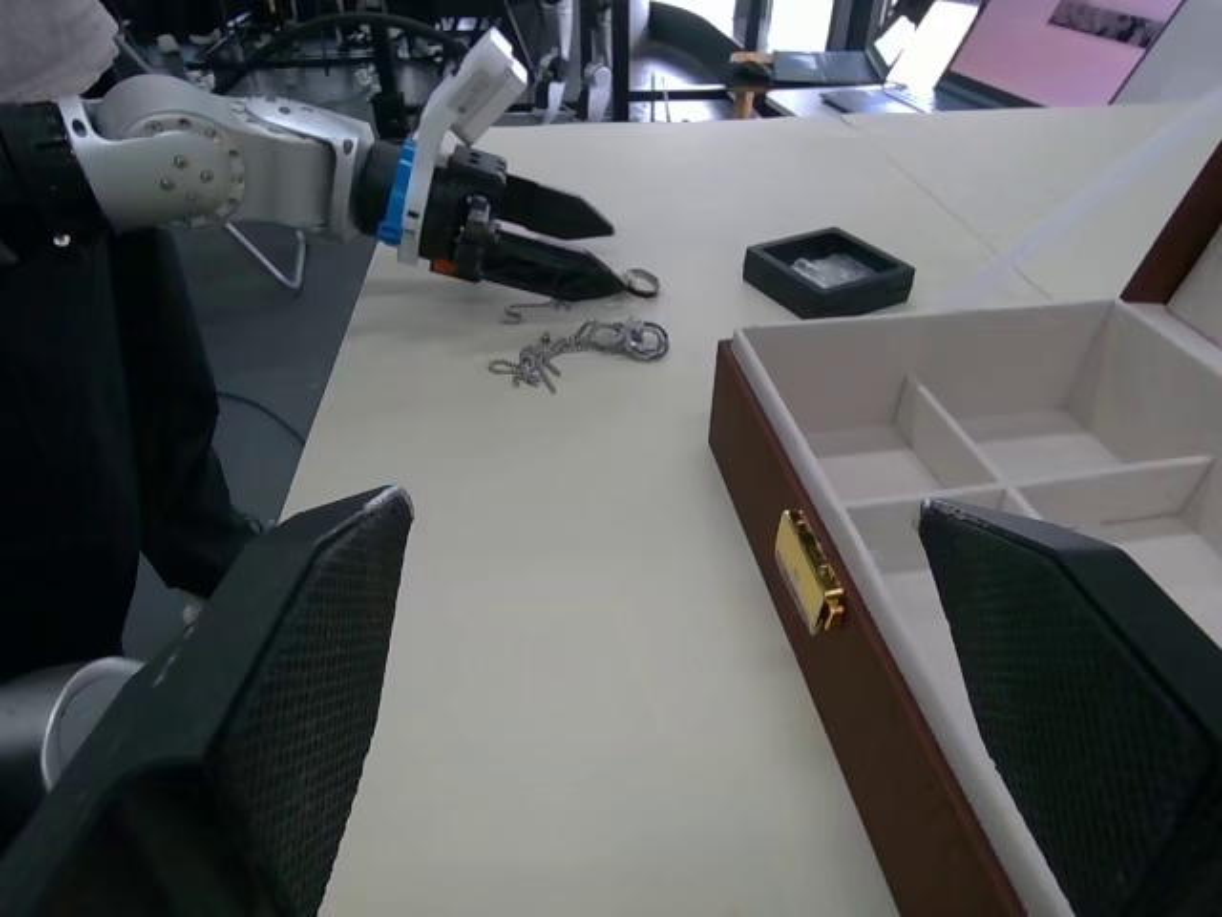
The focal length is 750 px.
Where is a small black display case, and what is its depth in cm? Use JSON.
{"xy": [770, 272], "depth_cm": 41.9}
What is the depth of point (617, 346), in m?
0.38
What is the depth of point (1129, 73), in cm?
96.6
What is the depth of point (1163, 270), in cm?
29.6
